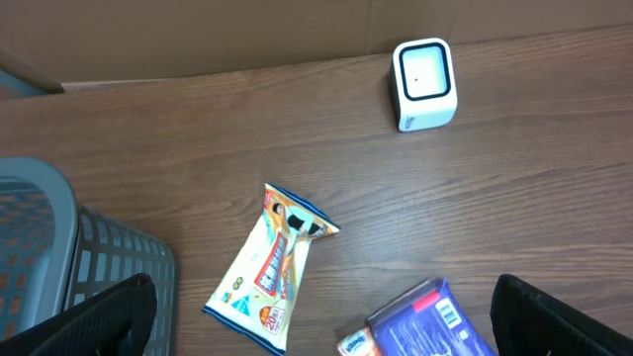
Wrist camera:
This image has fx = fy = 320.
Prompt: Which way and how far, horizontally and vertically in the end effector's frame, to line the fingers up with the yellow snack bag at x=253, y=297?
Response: Left: 9.3 centimetres and down: 28.6 centimetres

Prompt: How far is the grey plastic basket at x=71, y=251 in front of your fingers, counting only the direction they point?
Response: 12.7 centimetres

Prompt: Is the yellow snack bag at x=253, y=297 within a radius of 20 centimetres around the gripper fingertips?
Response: No

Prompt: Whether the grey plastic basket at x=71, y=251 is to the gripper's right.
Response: No

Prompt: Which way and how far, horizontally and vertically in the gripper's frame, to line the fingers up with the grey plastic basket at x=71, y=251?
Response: Left: 19.2 centimetres and down: 8.8 centimetres

